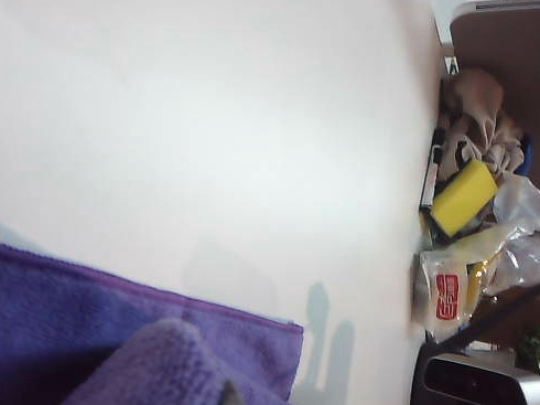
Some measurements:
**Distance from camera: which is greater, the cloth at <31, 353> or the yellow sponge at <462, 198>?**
the yellow sponge

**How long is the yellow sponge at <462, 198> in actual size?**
approximately 0.109 m

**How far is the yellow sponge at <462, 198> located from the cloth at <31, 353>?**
approximately 0.689 m

